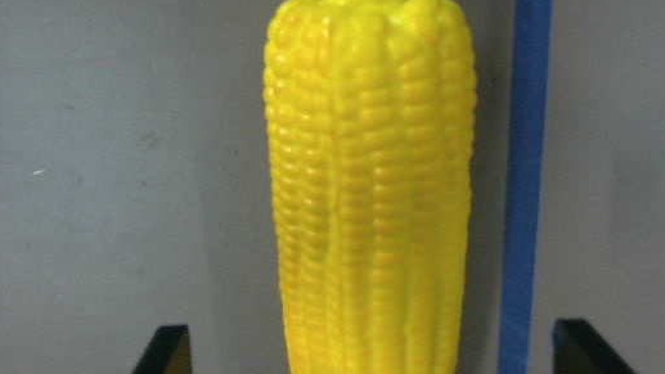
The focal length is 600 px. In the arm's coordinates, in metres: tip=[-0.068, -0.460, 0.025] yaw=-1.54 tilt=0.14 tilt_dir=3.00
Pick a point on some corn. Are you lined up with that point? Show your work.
Corn: pixel (371, 197)
Spot straight below the gripper: (368, 336)
Gap right in the picture ~ 0.000 m
Gap up in the picture ~ 0.049 m
Picture right, in the arm's axes = (cos(yaw), sin(yaw)) = (cos(-1.54), sin(-1.54)) = (0.031, -1.000)
Picture up, in the arm's axes = (-sin(yaw), cos(yaw)) = (1.000, 0.031)
Move = gap right * picture right + gap up * picture up = 0.000 * (0.031, -1.000) + 0.049 * (1.000, 0.031) = (0.049, 0.002) m
Target = tip + move = (-0.068, -0.460) + (0.049, 0.002) = (-0.019, -0.458) m
Distance to move = sqrt(0.049**2 + 0.002**2) = 0.049 m
Lined up (within 0.02 m)? 0.049 >= 0.02, so no
